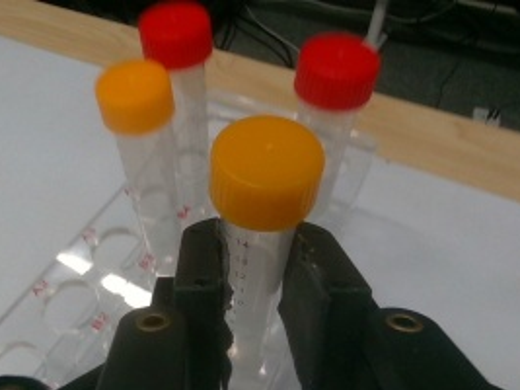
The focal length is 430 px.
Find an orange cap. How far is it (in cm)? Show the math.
Location: (267, 153)
Edge pixels: (258, 228), (273, 118)
Size in the image = sqrt((273 - 258)^2 + (228 - 118)^2) = 111 px
Physical size: about 1.7 cm
Distance from the camera = focal length * physical size / size in the image = 430 * 1.7 / 111 = 6.6 cm
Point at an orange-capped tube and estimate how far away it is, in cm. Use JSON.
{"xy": [133, 88], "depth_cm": 11.2}
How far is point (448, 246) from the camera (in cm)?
22.6
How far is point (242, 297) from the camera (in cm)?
9.1
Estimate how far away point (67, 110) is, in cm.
30.8
